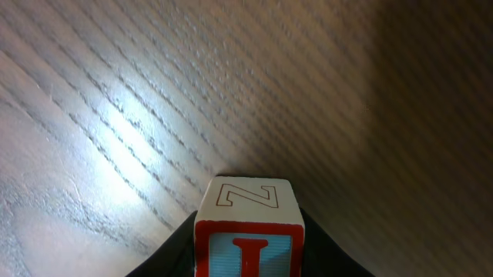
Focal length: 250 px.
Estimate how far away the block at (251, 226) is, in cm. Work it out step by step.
Physical span ≈ 3.1 cm
Edges: (194, 226), (303, 226)
Span in pixels = 303 - 194 = 109 px
Distance from the camera = focal length × physical span / span in pixels = 250 × 3.1 / 109 = 7.1 cm
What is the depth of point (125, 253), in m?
0.11
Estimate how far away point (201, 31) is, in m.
0.09
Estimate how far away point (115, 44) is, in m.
0.09
